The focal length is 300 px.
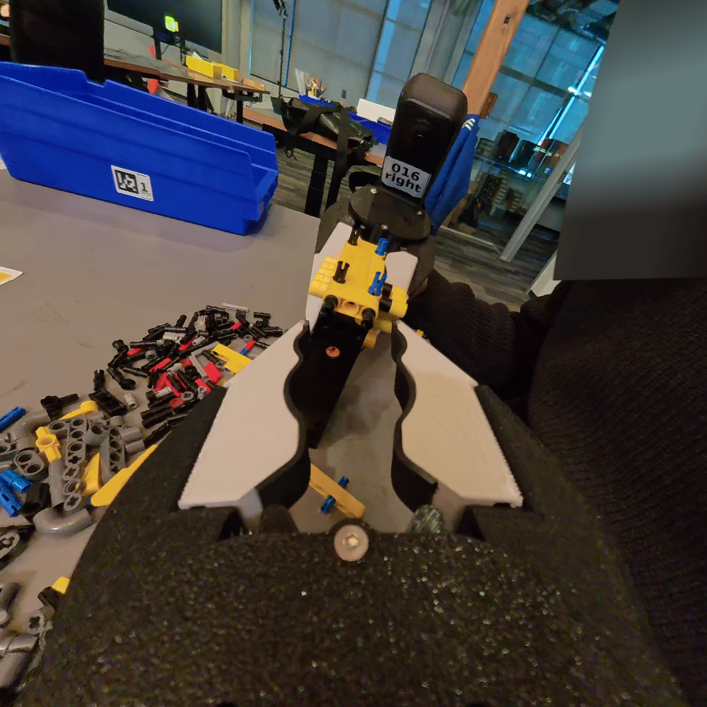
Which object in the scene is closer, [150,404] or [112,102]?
[150,404]

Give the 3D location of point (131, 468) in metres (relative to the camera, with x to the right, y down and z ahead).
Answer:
(-0.112, 0.058, 0.150)

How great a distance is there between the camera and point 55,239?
0.940ft

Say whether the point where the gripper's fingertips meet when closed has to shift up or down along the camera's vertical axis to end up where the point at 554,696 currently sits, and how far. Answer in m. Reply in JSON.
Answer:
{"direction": "down", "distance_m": 0.057}

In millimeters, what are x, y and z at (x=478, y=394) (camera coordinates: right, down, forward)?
(38, 12, 90)

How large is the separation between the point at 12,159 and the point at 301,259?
0.34 metres

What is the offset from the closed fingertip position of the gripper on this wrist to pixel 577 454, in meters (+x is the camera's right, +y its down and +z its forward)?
(0.156, 0.085, 0.054)

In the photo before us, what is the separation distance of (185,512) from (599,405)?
0.833 ft

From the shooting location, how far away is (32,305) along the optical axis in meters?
0.22

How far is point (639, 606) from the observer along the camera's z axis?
0.506 feet

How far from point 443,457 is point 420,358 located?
42 mm

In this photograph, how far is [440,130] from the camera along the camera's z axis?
7.66 inches

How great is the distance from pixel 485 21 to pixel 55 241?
21.676ft

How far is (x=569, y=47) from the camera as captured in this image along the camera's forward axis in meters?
4.37

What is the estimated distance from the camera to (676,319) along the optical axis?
7.45 inches

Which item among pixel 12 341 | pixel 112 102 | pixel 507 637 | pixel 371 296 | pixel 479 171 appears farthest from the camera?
pixel 479 171

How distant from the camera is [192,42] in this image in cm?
418.4

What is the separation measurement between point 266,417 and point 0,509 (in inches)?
5.93

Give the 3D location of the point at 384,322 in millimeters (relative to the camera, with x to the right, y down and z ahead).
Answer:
(16, -16, 152)

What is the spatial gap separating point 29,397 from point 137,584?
0.20 metres

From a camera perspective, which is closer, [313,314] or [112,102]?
[313,314]

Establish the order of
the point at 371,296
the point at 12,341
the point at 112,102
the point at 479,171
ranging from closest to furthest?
the point at 371,296 < the point at 12,341 < the point at 112,102 < the point at 479,171

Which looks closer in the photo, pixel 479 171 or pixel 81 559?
pixel 81 559

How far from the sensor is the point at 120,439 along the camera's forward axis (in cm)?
16.1

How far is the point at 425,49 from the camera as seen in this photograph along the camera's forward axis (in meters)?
4.92

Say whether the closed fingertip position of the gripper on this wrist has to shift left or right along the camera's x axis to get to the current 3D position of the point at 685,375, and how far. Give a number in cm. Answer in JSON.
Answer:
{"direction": "right", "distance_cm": 19.2}

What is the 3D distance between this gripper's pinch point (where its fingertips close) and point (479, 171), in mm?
6022
